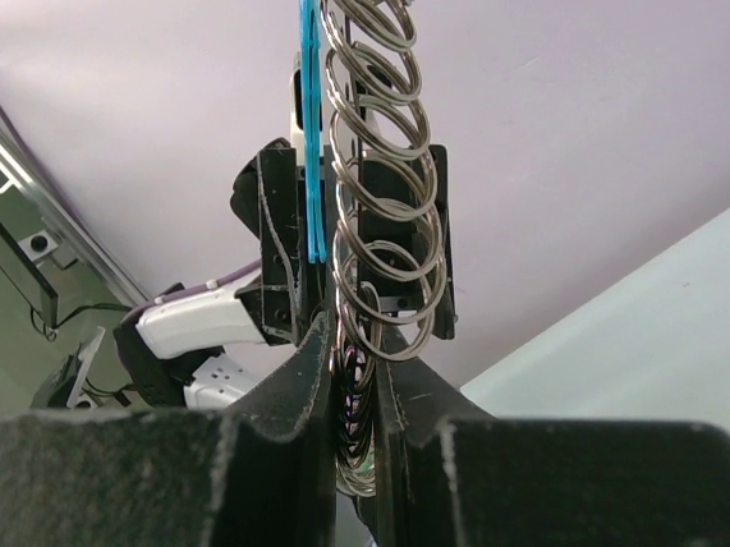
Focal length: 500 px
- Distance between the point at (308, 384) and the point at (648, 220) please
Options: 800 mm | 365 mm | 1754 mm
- 800 mm
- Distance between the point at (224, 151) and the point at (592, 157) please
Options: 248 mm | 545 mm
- 545 mm
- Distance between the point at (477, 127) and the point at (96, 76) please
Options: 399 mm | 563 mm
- 563 mm
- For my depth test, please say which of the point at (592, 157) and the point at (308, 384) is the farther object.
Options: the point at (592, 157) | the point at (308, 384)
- the point at (592, 157)
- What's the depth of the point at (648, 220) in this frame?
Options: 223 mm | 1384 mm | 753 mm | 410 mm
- 753 mm
